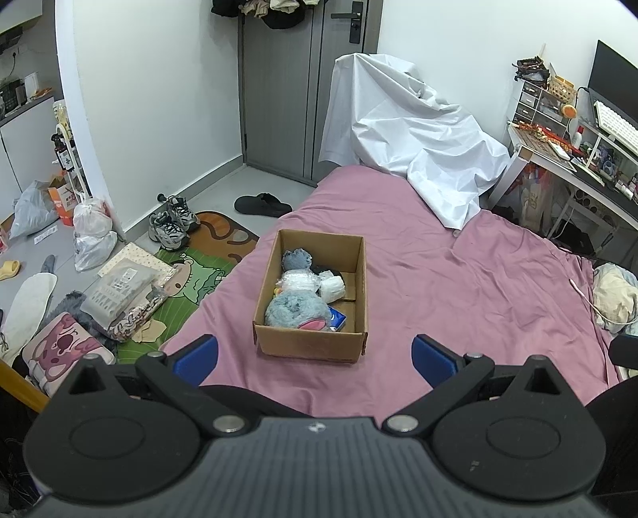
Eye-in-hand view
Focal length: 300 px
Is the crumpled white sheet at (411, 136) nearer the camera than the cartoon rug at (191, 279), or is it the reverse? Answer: The crumpled white sheet.
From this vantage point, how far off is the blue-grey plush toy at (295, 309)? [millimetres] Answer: About 436 mm.
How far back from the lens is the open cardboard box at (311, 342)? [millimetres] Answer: About 412 mm.
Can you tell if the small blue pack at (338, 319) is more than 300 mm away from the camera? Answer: Yes.
